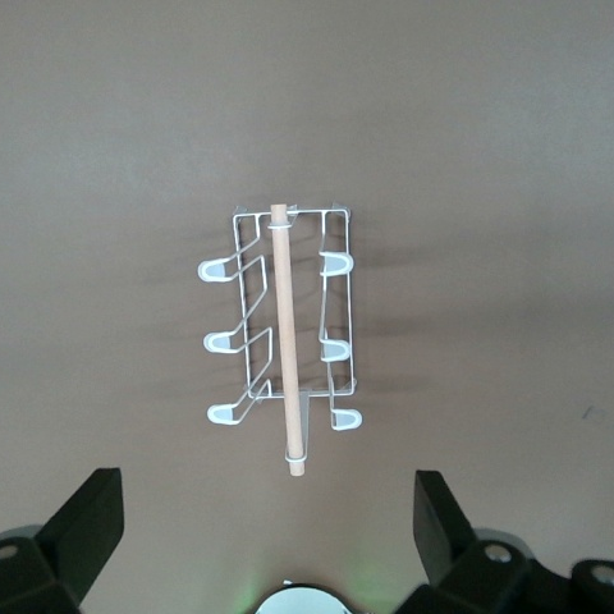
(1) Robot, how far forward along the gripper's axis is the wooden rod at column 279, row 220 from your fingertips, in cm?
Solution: Approx. 25.2 cm.
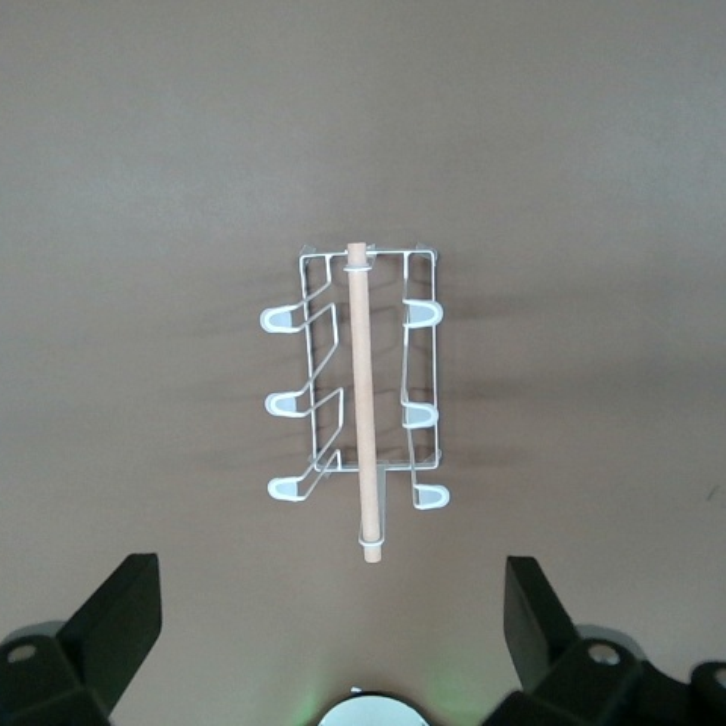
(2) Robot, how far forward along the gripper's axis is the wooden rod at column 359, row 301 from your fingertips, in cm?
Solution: Approx. 26.1 cm.
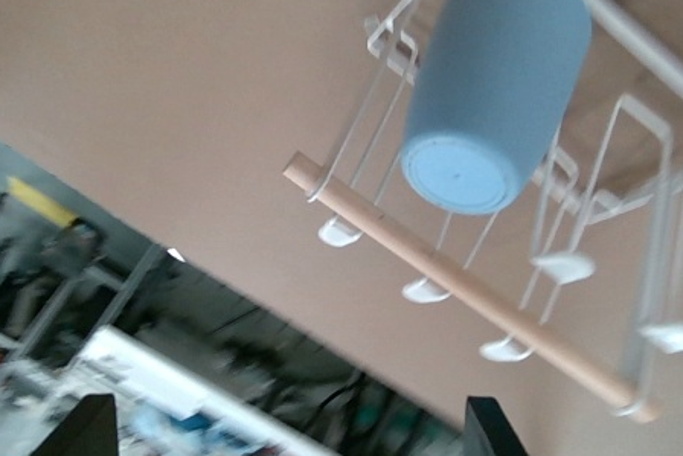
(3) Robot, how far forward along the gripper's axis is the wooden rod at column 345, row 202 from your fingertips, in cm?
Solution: Approx. 12.5 cm.
